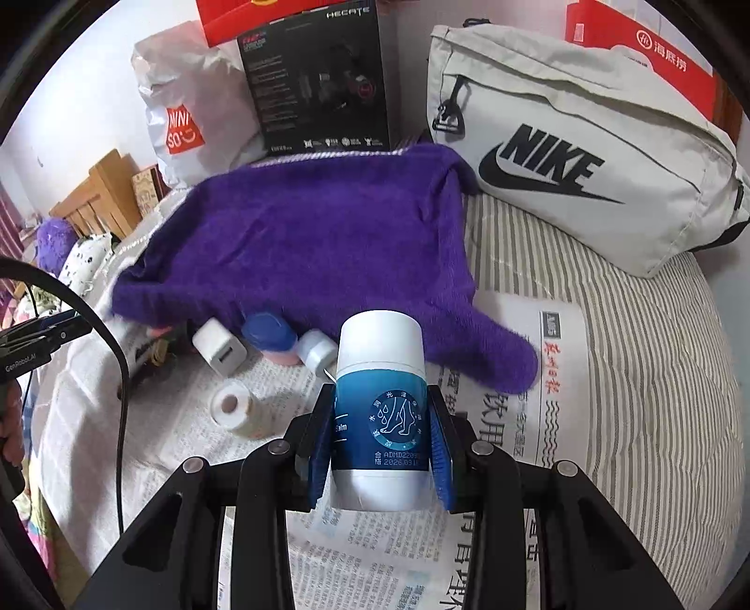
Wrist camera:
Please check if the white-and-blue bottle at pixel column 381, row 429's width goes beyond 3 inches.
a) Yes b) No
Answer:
b)
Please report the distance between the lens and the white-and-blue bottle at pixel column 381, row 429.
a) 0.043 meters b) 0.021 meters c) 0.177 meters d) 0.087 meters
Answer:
d)
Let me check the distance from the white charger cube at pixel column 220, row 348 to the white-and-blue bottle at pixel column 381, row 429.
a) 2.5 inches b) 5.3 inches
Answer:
b)
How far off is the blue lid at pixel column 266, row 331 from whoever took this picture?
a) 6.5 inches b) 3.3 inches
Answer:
a)
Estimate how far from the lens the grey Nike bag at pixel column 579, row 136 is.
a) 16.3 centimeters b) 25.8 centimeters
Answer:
a)
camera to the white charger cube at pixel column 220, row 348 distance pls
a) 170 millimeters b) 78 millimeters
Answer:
a)
